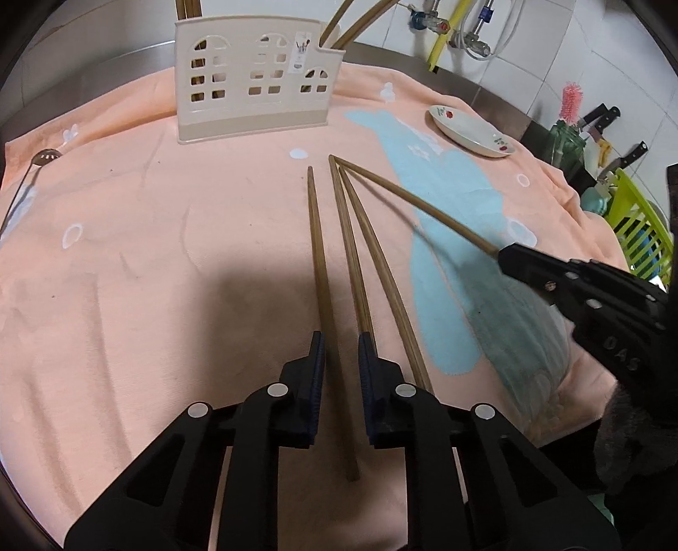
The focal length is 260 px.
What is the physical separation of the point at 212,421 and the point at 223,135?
27.9 cm

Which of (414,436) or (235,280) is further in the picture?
(235,280)

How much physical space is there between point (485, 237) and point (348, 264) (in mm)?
158

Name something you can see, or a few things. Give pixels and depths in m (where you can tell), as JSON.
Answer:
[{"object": "cream utensil holder", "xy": [254, 85], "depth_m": 0.208}, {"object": "empty flowered dish", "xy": [470, 132], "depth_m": 0.438}, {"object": "peach towel", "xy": [127, 263], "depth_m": 0.130}, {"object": "slotted metal spoon", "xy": [47, 156]}]

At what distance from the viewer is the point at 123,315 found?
11.2cm

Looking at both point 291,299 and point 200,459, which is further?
point 291,299

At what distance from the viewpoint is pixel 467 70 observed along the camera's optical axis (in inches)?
17.09

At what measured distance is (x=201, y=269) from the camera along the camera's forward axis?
0.470ft

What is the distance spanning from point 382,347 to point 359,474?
2.85 inches

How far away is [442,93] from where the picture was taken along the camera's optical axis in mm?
451

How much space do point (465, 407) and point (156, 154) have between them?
0.343 m

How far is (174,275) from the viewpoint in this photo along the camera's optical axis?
0.136m

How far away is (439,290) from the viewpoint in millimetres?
178

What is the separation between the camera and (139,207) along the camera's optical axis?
0.157 meters

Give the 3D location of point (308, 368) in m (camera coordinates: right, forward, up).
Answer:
(-0.012, 0.089, -0.034)

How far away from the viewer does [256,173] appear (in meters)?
0.209

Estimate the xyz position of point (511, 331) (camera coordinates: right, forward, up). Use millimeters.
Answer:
(135, 172, -45)

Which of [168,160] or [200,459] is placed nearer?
[200,459]
